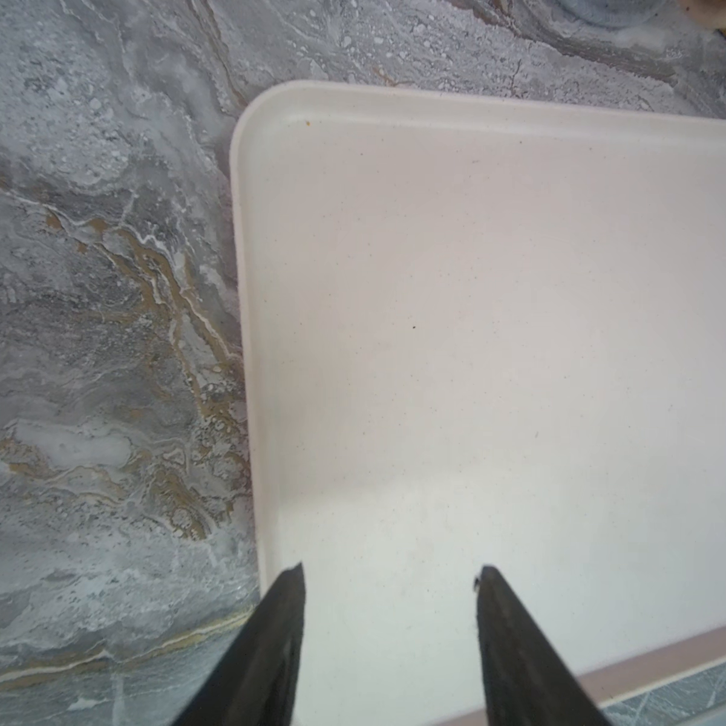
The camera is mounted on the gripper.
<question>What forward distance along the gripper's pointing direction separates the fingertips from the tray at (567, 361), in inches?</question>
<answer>roughly 4.8 inches</answer>
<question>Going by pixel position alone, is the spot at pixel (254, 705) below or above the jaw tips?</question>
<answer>below</answer>
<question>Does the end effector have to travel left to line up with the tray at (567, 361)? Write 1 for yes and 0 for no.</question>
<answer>0</answer>
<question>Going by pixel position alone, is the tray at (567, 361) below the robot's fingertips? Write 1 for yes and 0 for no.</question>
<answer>0</answer>
